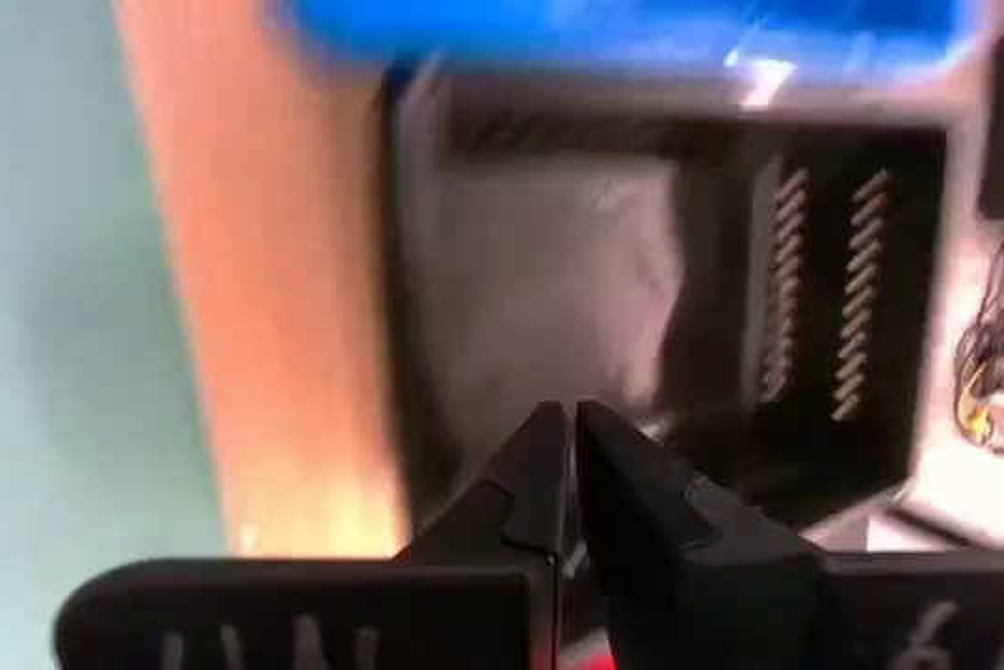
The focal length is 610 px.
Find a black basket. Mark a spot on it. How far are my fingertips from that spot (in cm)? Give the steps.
Where the fingertips would meet: at (585, 437), depth ≈ 10.9 cm
Black basket: at (660, 250), depth ≈ 19.5 cm
Forward = object depth - fingertip depth = 19.5 - 10.9 = 8.6 cm
Right of the fingertips ≈ 3.3 cm
Down from the fingertips ≈ -4.5 cm
Straight-line distance = sqrt(forward^2 + right^2 + down^2) = sqrt(8.6^2 + 3.3^2 + (-4.5)^2) = 10.3 cm
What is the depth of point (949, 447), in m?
2.23
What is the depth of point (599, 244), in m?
0.18
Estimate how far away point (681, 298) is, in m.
0.20
